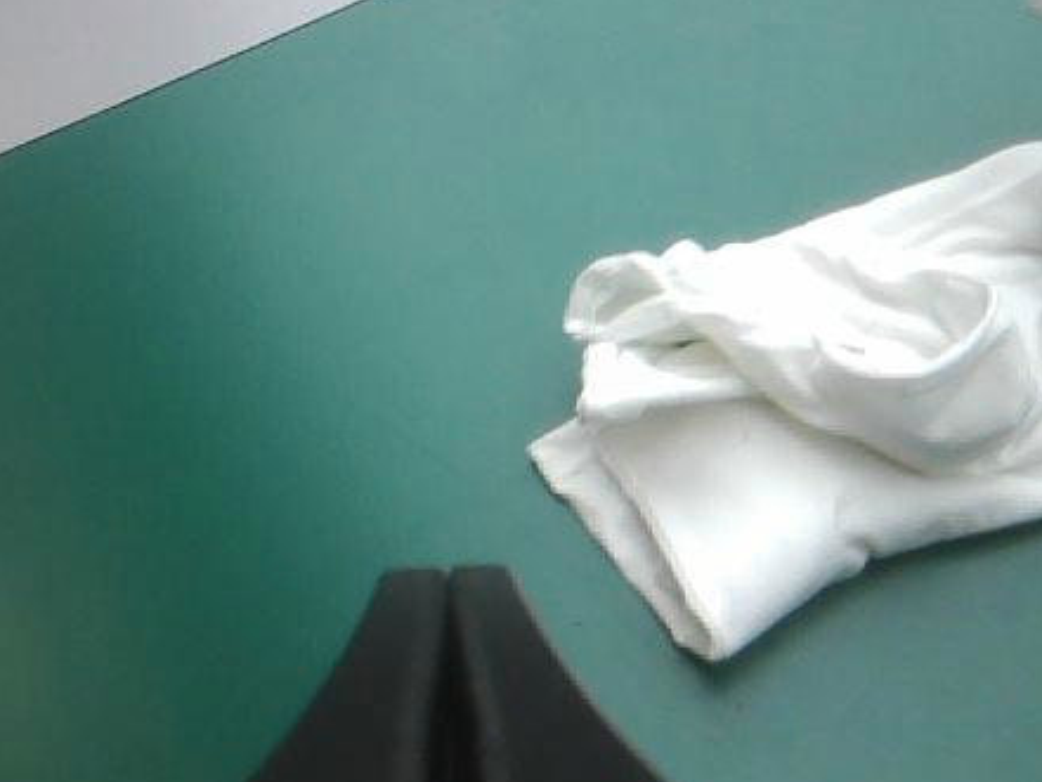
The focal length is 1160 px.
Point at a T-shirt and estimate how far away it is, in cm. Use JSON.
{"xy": [875, 391], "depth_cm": 46.0}
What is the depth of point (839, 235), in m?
0.54
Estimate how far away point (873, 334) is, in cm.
50.8
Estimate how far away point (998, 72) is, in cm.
58.5
